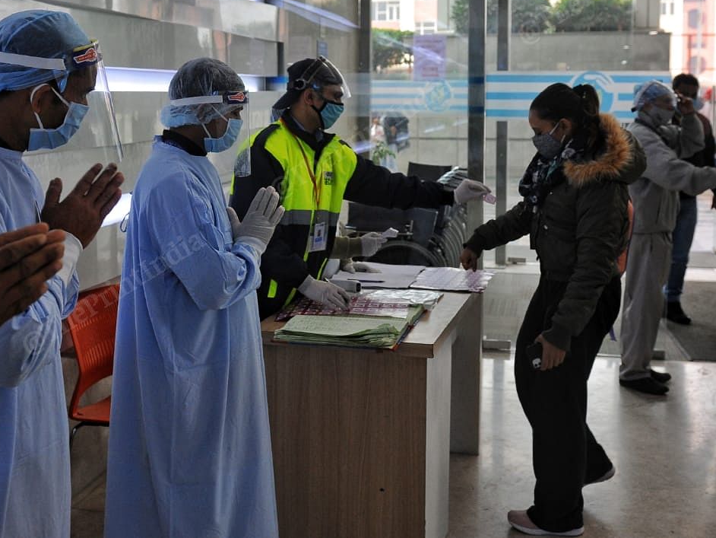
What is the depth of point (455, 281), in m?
3.598
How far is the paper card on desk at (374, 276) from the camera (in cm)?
360.0
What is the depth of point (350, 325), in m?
2.844
